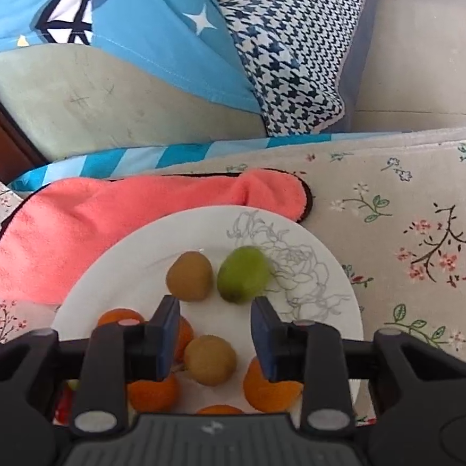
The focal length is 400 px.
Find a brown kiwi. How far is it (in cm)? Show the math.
Position in the image: (210, 360)
Edges: (185, 348), (234, 373)
Size in the image = √((234 − 185)² + (373 − 348)²) = 55 px
Real size ≈ 2.8 cm
Distance = focal length × real size ÷ size in the image = 400 × 2.8 ÷ 55 = 20.4 cm
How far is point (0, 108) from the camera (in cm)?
46.5
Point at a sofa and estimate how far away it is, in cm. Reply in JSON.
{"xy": [121, 100], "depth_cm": 37.4}
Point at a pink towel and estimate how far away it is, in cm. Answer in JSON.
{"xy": [121, 222], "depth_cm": 30.1}
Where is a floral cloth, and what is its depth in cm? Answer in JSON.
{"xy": [456, 238], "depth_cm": 20.2}
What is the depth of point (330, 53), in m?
0.58
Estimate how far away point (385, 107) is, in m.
0.77
